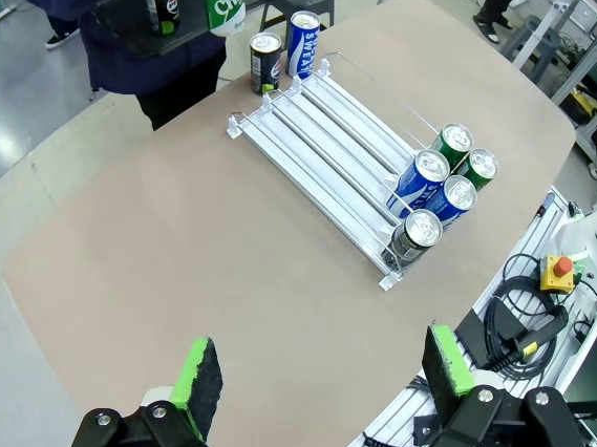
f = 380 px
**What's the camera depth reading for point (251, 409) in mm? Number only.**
490

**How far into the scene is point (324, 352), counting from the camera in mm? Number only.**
532

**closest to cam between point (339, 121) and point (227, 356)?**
point (227, 356)

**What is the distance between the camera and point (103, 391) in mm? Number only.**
471

